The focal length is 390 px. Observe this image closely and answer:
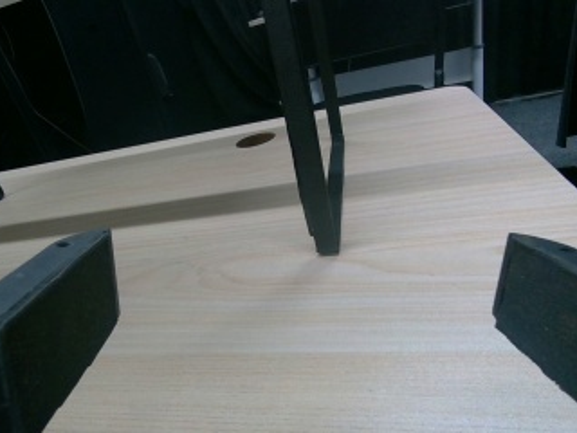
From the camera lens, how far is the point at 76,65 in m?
1.552

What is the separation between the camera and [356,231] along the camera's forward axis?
344 mm

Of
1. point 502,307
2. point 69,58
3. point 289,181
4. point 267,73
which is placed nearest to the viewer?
point 502,307

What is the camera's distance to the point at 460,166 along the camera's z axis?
41.6 centimetres

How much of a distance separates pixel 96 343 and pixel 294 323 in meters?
0.190

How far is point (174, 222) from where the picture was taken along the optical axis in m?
0.432

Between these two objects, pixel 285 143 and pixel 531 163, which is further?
pixel 285 143

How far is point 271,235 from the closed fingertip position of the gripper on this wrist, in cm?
25.6

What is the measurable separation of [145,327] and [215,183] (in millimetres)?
264

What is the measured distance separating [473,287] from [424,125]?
1.117 ft

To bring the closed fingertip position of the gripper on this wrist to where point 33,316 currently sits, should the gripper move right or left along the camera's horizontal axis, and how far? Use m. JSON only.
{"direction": "left", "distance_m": 0.044}

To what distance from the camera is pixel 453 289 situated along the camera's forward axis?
0.855 ft

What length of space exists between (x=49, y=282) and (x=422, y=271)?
25.7 cm

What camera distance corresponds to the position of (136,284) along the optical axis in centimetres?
33.7

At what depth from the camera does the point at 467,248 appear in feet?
0.969

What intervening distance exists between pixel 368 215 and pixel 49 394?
322 millimetres

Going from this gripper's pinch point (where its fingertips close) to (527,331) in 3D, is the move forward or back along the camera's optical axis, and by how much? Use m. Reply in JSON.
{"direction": "back", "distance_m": 0.029}

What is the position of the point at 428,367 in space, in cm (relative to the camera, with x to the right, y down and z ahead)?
(7.5, 8.1, 21.3)

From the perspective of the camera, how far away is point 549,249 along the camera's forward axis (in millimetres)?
79

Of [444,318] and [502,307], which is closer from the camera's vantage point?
[502,307]

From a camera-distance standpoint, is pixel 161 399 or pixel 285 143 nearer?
pixel 161 399

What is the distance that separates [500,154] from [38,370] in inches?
17.97

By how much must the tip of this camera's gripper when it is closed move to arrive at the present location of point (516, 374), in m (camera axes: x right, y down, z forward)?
(0.110, 0.072, 0.088)

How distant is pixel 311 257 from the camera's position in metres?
0.325

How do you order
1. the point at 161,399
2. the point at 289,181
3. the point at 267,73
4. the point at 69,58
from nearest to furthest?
1. the point at 161,399
2. the point at 289,181
3. the point at 69,58
4. the point at 267,73

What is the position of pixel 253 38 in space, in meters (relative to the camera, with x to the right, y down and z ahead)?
(-0.208, -1.043, 2.289)

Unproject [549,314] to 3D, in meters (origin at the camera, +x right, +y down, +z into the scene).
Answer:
(0.051, 0.019, 0.078)
